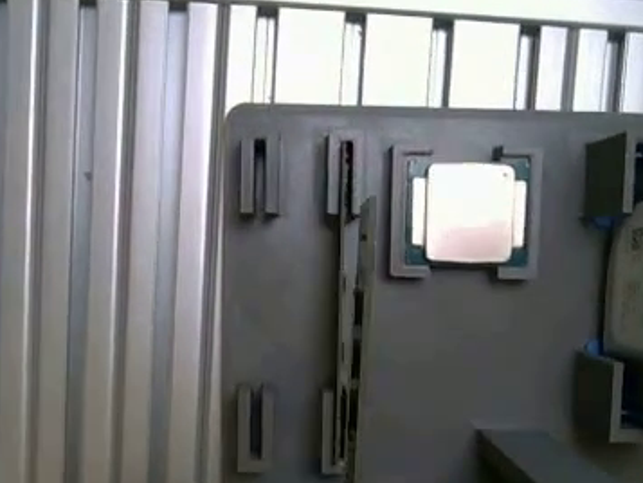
Query: Depth reading at the spot at pixel (69, 482) in mm?
Result: 315
Query: The spot at pixel (636, 456) is how far from the camera in mm?
Result: 328
Query: Quick check: how far is the spot at pixel (285, 125) from the spot at pixel (561, 35) in mm?
Result: 132
Query: Give me the depth of the spot at pixel (285, 125). Give it in mm.
Result: 319
